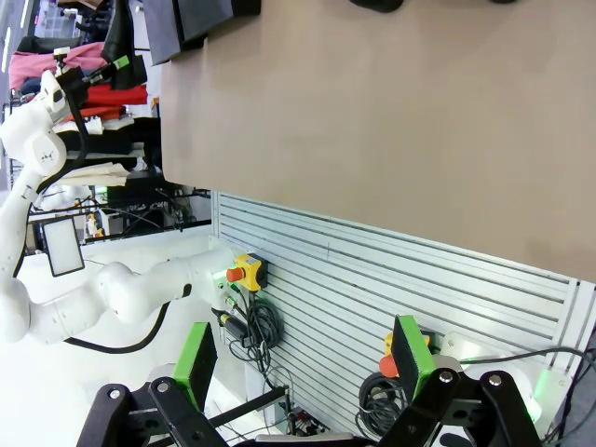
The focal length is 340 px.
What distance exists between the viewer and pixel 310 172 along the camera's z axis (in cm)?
52.8

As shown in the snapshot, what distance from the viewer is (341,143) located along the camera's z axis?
472mm

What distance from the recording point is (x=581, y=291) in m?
0.347

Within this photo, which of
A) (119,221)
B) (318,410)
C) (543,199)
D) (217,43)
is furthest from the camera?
(119,221)

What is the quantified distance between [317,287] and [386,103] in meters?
0.472

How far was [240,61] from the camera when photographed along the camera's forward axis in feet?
2.023

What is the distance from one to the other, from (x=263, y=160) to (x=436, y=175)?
33.8cm

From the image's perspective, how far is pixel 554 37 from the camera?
0.744 ft

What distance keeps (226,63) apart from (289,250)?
0.458 m

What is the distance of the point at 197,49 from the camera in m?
0.741

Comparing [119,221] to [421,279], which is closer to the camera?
[421,279]

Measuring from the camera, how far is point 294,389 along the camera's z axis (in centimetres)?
91.7

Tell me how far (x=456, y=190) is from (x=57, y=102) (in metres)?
0.747

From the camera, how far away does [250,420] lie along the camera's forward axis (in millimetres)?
939

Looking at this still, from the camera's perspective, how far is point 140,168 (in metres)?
2.939

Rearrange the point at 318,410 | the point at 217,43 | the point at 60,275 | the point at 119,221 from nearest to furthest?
the point at 217,43, the point at 318,410, the point at 60,275, the point at 119,221

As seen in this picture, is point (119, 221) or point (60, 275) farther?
point (119, 221)

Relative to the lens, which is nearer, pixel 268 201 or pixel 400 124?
pixel 400 124

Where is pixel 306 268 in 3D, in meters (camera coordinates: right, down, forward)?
(0.020, 0.088, 0.782)

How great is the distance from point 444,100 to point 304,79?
242 mm

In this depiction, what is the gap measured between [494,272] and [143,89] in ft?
6.802

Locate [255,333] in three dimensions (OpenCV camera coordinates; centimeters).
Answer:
(-12.3, 29.8, 94.3)

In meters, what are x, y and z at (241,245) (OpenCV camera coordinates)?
(-0.166, 0.043, 0.985)
